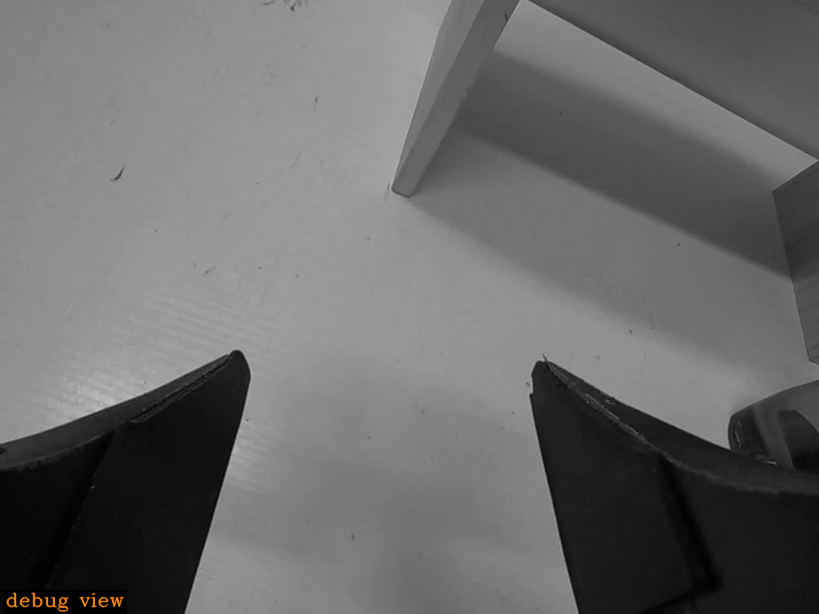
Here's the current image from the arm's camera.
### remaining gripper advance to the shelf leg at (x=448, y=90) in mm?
183mm from the fingertips.

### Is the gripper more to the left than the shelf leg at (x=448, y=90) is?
yes

